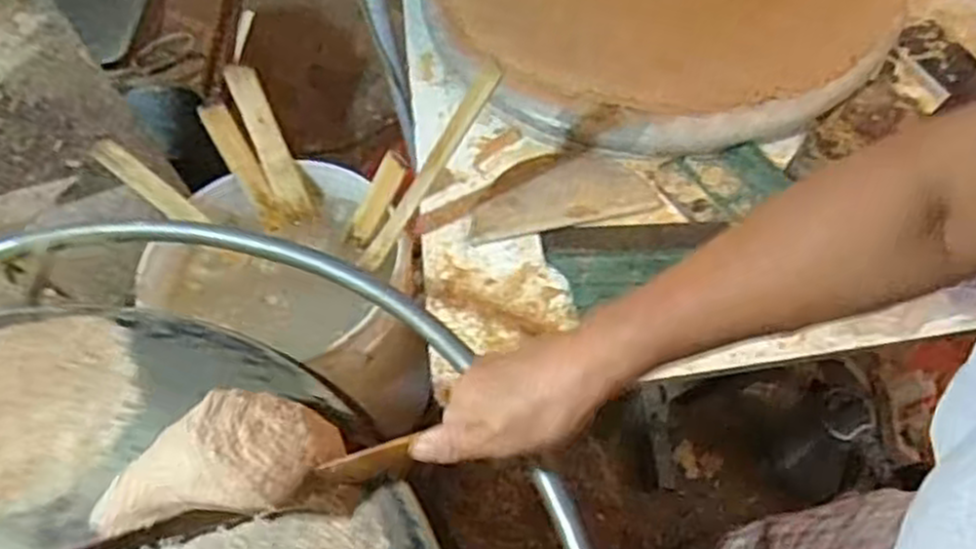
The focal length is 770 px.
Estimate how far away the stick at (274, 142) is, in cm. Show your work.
Edges: (231, 63), (304, 217)
True size ≈ 19.7 cm
Apparent size = √((304 − 231)² + (217 − 63)²) = 170 px
Depth = focal length × true size / apparent size = 770 × 19.7 / 170 = 89.2 cm
